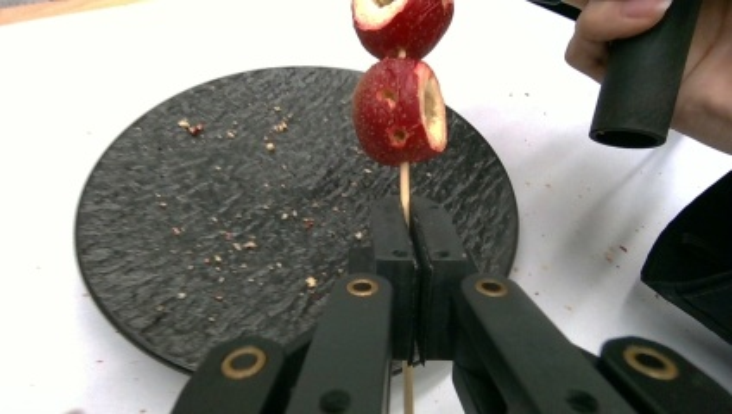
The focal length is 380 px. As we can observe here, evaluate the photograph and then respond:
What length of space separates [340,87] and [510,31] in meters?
0.232

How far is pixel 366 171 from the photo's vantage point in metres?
0.215

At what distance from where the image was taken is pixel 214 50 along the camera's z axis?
307mm

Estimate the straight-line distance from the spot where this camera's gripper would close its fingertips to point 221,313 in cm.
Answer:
8.1

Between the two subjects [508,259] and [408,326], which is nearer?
[408,326]

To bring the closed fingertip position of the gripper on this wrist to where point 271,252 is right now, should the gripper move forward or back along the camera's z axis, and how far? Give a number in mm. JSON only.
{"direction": "forward", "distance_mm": 59}

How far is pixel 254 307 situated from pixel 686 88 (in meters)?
0.178

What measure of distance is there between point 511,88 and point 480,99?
0.036 metres

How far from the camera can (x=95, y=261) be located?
0.483 ft

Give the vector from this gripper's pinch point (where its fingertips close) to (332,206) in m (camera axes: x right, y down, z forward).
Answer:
(-0.027, -0.008, 0.083)

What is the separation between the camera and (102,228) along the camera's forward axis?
15.9 cm

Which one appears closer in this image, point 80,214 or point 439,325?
point 439,325

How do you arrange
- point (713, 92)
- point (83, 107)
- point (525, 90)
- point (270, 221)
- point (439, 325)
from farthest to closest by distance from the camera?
point (525, 90) > point (83, 107) > point (270, 221) > point (713, 92) > point (439, 325)

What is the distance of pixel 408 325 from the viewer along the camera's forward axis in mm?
78

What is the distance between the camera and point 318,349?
0.184ft

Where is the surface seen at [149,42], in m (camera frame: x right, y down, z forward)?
(-0.179, -0.137, 0.307)

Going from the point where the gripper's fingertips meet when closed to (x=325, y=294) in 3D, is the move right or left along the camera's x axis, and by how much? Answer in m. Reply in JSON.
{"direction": "left", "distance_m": 0.027}

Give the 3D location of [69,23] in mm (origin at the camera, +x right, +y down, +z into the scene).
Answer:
(-252, -157, 316)

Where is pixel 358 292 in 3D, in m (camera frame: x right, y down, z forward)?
(-0.002, 0.016, 0.071)

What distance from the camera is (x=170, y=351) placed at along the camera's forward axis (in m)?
0.127

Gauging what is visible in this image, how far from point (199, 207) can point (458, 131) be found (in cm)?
15.2

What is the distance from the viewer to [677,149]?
0.272 meters

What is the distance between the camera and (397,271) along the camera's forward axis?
3.06 inches

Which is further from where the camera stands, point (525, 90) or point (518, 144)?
point (525, 90)

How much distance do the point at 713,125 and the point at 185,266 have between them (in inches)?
8.07

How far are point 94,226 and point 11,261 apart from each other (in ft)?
0.157

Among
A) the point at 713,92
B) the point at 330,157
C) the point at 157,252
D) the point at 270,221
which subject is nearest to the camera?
the point at 713,92
